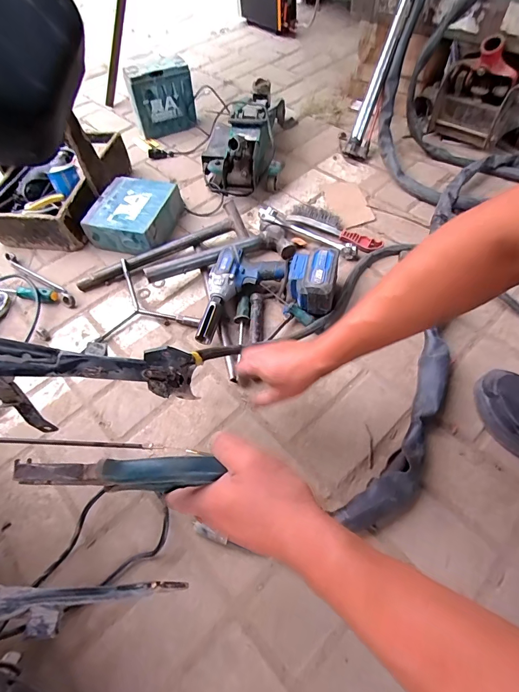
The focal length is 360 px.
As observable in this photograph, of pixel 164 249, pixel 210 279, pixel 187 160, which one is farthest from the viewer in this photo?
pixel 187 160

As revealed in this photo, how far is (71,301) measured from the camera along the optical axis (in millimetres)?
753

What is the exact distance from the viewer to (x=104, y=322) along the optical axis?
732 millimetres

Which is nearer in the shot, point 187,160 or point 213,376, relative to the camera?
point 213,376

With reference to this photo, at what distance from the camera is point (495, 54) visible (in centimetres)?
83.9

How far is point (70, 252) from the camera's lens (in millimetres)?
850

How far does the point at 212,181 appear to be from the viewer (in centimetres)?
92.7

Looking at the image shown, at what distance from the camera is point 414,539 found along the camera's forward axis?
1.610 feet

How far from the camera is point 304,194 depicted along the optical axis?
925mm

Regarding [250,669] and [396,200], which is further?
[396,200]

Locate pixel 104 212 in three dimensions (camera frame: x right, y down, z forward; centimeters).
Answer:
(-34.5, -29.8, 81.1)

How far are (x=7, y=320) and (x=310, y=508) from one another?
762 mm

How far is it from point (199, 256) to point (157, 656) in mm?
638

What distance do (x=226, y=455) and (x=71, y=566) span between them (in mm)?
391

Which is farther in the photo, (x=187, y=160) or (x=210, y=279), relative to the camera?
(x=187, y=160)

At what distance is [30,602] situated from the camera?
264 mm

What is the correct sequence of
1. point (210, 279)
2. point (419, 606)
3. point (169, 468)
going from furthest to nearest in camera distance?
point (210, 279), point (169, 468), point (419, 606)

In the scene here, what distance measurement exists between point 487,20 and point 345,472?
3.429 ft

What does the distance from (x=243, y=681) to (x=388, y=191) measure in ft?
3.15

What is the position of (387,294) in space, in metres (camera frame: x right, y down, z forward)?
(0.129, -0.052, 0.368)

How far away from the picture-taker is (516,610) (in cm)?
44.1

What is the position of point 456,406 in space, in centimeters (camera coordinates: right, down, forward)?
(31.5, 9.6, 58.3)

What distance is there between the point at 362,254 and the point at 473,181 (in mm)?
392
